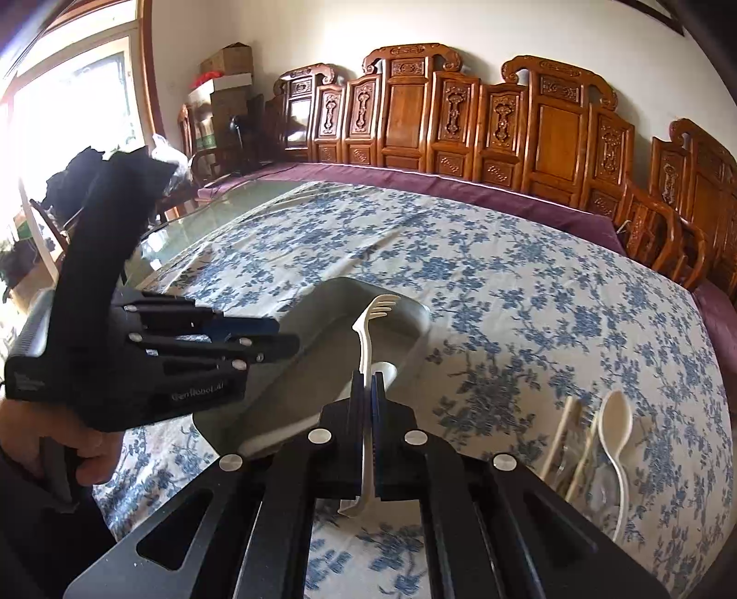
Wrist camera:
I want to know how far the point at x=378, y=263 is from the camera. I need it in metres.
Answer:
0.411 m.
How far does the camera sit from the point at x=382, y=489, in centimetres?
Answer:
6.7 cm.
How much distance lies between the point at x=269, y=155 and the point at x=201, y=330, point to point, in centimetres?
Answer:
190.6 cm.
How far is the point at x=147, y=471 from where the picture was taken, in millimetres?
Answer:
183 mm.
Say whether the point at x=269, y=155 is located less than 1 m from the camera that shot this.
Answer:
No.
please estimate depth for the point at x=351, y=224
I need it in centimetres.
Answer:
52.0 cm.
